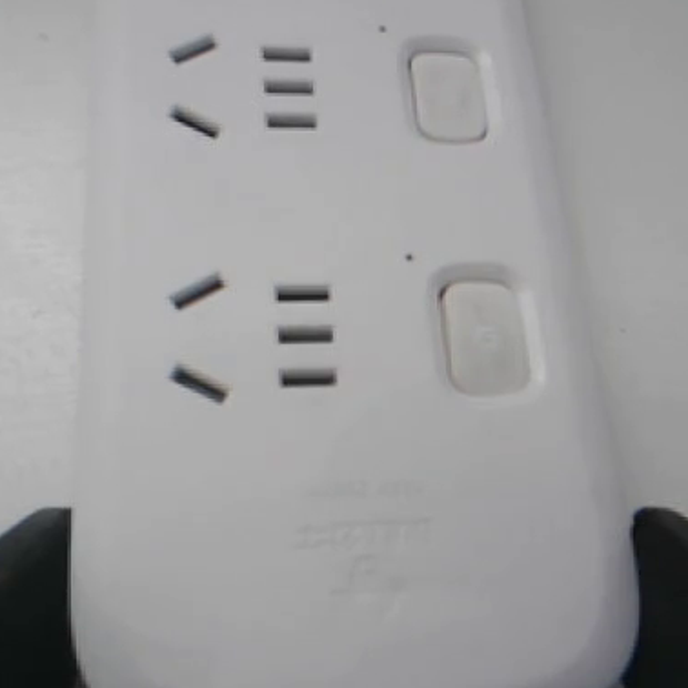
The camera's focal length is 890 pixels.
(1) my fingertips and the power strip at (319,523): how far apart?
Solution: About 1.5 cm
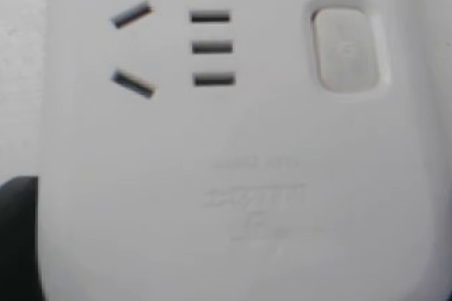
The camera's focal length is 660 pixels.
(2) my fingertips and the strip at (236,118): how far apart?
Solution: About 2.4 cm
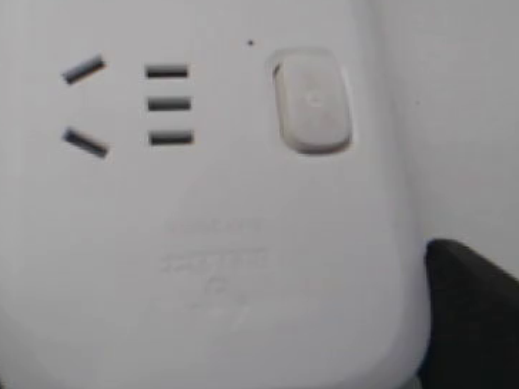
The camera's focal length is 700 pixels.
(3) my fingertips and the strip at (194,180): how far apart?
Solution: About 2.4 cm
